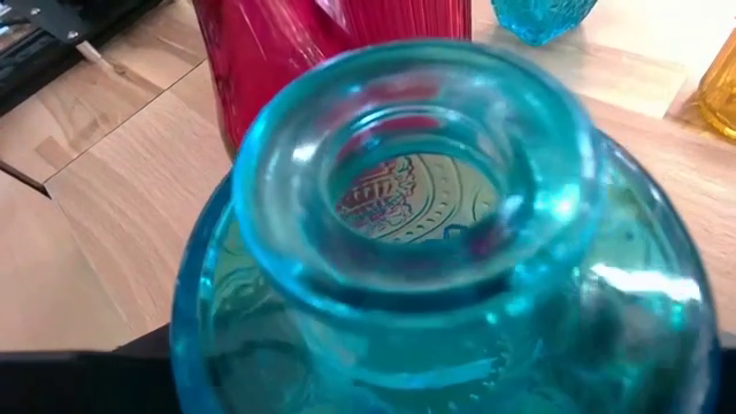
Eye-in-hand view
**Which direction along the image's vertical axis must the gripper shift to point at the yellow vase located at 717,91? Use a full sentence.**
To face the yellow vase located at 717,91 head-on, the arm should shift in its camera frame up.

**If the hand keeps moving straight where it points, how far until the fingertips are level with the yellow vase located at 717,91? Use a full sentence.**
The yellow vase located at 717,91 lies ahead of the gripper tips, along the gripper axis, by 9.4cm.

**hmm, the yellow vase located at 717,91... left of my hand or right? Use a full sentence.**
To grasp the yellow vase located at 717,91, the jaws have to slide right.

